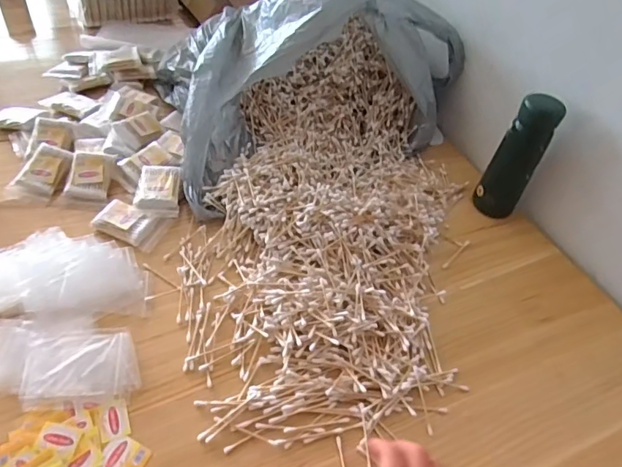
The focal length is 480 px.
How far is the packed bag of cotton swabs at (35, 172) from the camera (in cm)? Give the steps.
Edge pixels: (63, 149), (23, 199)
Real span ≈ 8.8 cm
Apparent span = √((63 - 23)² + (199 - 149)²) = 64 px
Distance from the camera = focal length × real span / apparent span = 480 × 8.8 / 64 = 66.0 cm
